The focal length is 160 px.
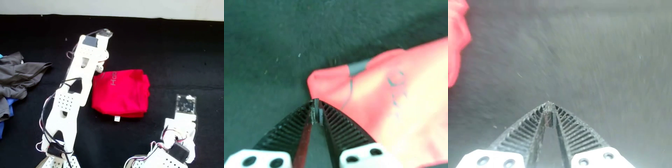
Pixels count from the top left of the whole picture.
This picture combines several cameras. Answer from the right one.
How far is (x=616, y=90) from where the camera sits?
207 mm

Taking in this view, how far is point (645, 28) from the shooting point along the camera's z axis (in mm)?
242

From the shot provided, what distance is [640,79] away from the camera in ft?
0.72

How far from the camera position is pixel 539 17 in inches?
7.85

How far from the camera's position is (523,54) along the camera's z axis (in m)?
0.18

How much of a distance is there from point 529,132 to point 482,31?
0.14 metres

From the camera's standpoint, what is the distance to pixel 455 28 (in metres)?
0.17

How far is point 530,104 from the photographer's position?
17.3cm

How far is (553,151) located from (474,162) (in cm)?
10.9

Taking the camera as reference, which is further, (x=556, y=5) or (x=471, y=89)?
(x=556, y=5)

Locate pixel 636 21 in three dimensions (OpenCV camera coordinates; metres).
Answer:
(0.118, -0.090, 0.240)

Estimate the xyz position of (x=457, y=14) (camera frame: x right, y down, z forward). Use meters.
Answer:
(-0.109, -0.072, 0.172)

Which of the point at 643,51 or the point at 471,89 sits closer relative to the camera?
the point at 471,89

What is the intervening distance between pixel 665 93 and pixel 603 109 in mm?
104

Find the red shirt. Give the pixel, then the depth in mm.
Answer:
(456, 42), 165 mm

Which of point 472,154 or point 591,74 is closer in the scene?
point 472,154

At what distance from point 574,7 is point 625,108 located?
149mm

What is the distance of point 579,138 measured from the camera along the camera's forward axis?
0.296 ft
